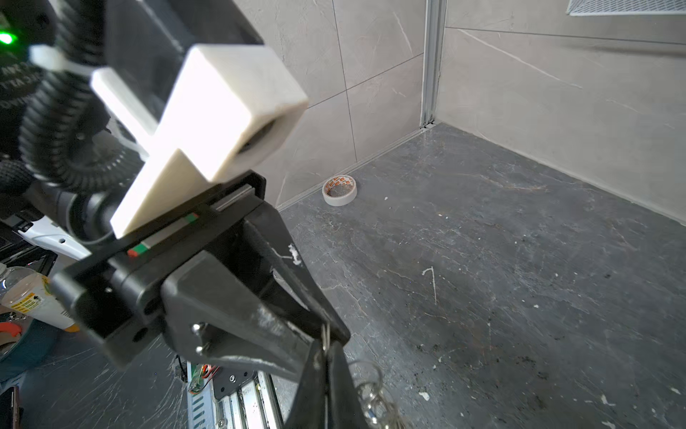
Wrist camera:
The depth of the point at (548,176) is 523 mm.
The distance between the lens and the point at (105,302) is 95 mm.
The image puts the point at (383,212) at a depth of 569 mm.
